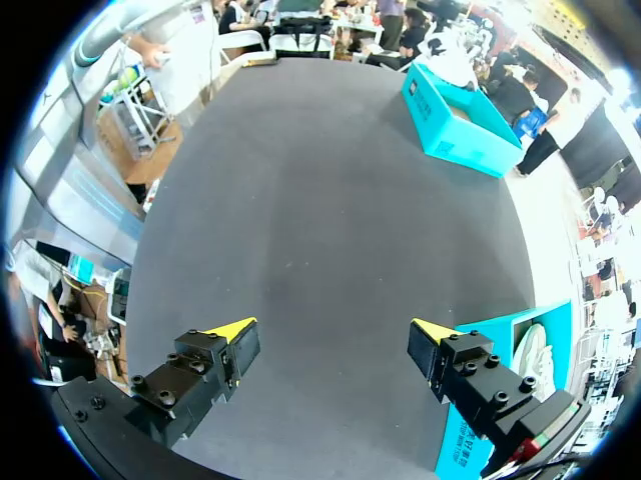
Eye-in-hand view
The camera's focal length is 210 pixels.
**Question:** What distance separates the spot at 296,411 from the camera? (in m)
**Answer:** I'd say 0.252 meters.

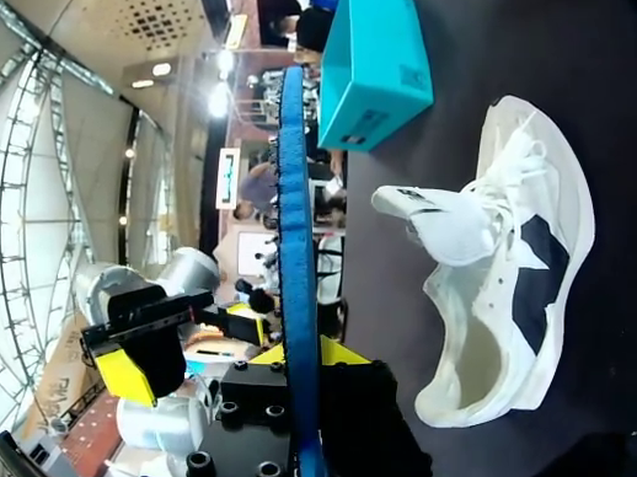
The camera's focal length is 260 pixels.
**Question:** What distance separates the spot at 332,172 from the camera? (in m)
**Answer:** I'd say 2.546 meters.

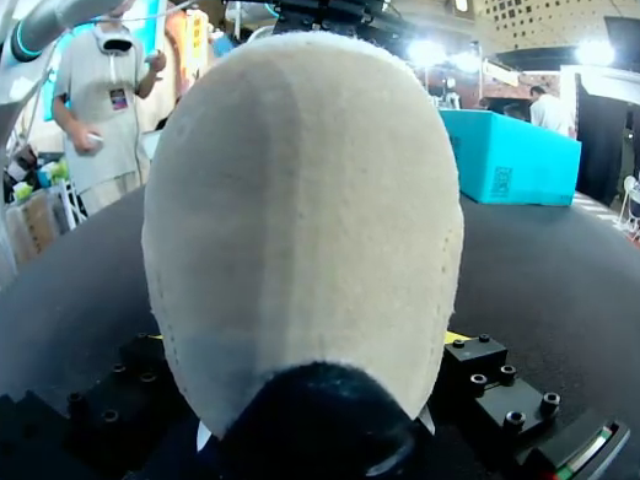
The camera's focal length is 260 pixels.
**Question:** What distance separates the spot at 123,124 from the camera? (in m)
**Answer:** I'd say 0.733 meters.

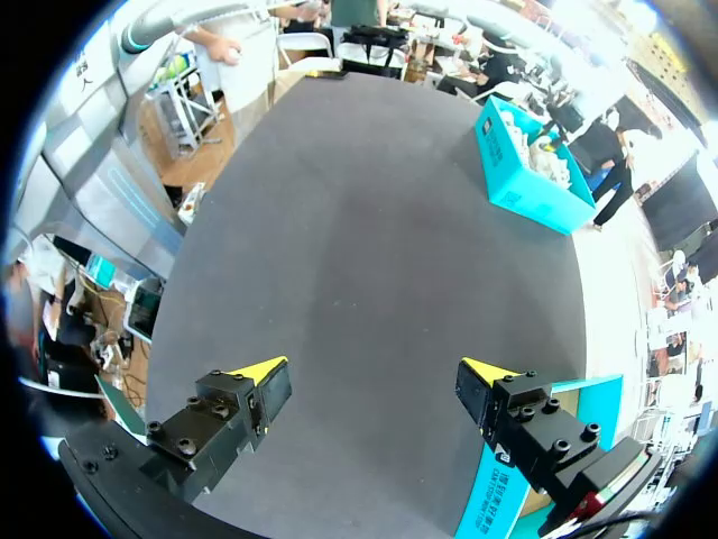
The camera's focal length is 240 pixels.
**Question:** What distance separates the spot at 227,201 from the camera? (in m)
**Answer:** I'd say 0.411 meters.

